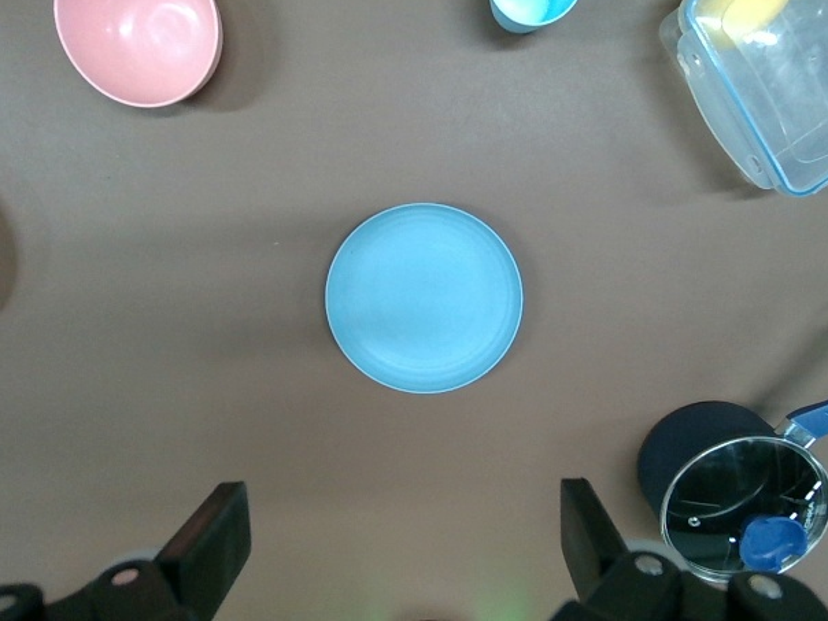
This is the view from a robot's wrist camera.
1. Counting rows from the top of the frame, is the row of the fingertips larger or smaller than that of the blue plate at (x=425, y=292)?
Larger
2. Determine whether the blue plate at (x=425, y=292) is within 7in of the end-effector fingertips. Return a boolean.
False
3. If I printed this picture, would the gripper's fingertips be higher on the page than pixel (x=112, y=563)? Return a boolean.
True
